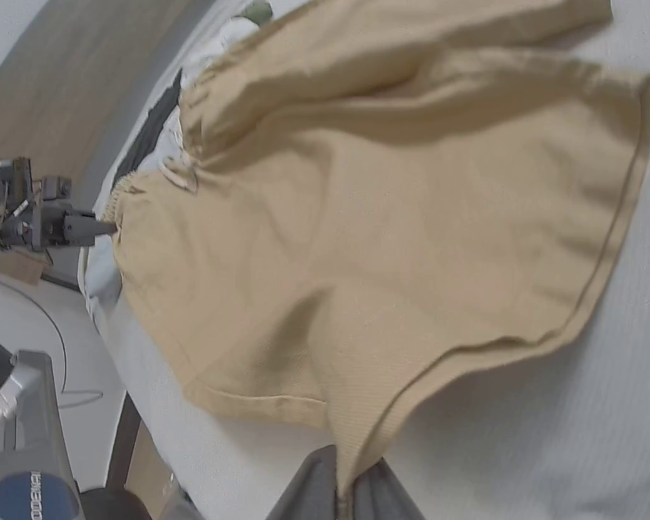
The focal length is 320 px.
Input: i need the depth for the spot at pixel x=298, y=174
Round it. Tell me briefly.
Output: The camera is 23 cm from the spot at pixel x=298, y=174.
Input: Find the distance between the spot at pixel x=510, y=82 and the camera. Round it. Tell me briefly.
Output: It's about 13 cm away.
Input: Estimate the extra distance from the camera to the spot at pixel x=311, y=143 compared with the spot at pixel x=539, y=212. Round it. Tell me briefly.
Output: The spot at pixel x=311, y=143 is 11 cm farther back.
